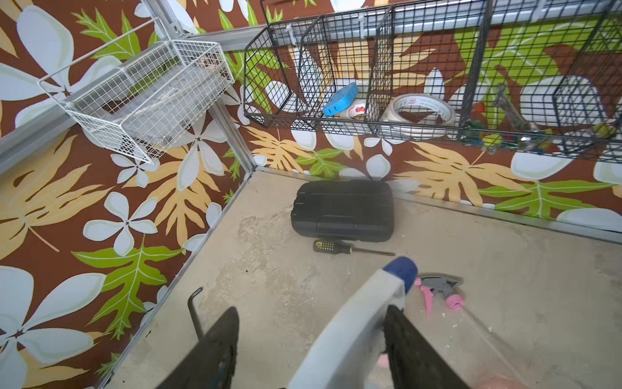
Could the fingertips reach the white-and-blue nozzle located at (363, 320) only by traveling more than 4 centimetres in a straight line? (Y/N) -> N
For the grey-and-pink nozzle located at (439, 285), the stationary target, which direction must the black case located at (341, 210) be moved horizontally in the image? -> right
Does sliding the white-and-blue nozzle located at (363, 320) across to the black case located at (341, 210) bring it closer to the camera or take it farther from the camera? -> farther
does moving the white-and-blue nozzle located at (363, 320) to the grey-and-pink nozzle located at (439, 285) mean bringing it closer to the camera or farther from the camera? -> farther
